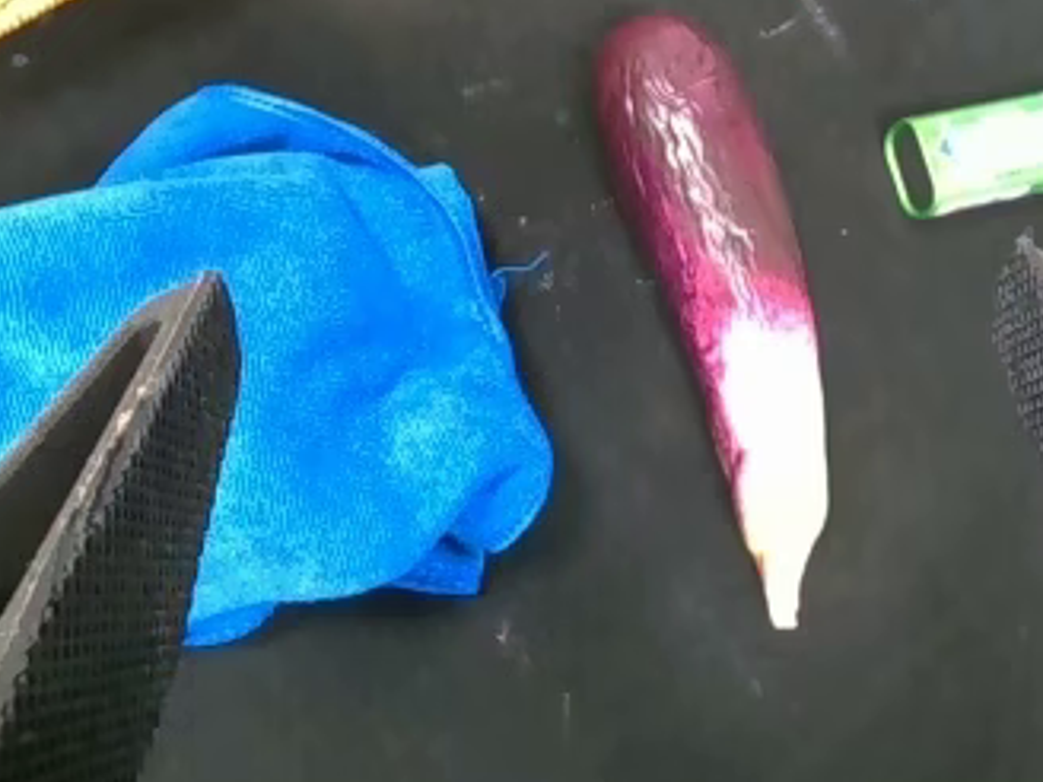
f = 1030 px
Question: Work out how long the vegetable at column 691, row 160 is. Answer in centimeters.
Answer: About 15.0 centimeters, I think.

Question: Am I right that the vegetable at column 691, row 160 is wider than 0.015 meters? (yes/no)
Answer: Yes

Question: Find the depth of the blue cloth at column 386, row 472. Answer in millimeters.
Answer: That's 231 millimeters.

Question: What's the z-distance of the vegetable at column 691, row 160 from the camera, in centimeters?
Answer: I'd estimate 27.6 centimeters.

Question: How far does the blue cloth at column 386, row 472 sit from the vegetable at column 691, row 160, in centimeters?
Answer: Just about 11.7 centimeters.

